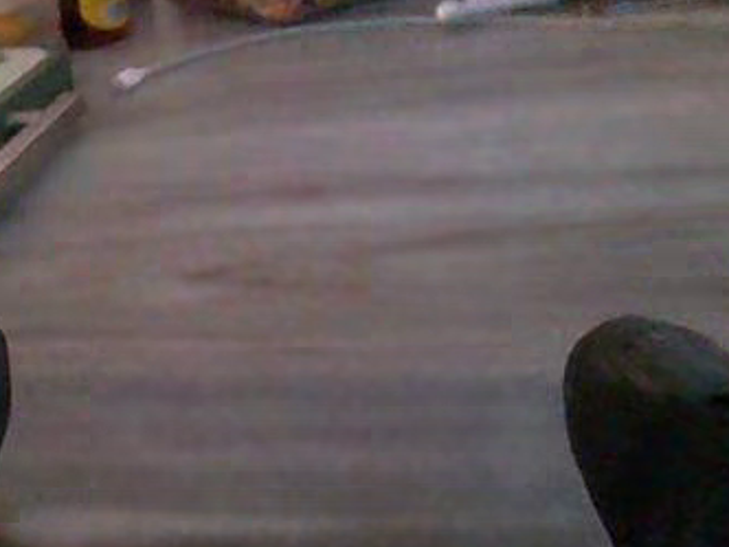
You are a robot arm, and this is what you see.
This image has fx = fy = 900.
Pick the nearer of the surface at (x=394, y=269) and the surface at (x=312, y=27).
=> The surface at (x=394, y=269).
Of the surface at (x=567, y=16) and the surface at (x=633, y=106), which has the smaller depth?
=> The surface at (x=633, y=106).
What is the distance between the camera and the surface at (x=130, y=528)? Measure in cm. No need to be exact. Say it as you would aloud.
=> Twenty centimetres.
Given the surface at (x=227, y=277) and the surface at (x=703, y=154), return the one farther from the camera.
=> The surface at (x=703, y=154).
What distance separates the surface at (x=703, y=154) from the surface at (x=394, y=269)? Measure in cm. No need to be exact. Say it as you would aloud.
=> Thirteen centimetres.
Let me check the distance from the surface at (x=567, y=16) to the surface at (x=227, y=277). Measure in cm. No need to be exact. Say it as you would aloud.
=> Twenty-nine centimetres.
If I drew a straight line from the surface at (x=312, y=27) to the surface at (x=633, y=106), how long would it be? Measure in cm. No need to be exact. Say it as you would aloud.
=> Twenty centimetres.
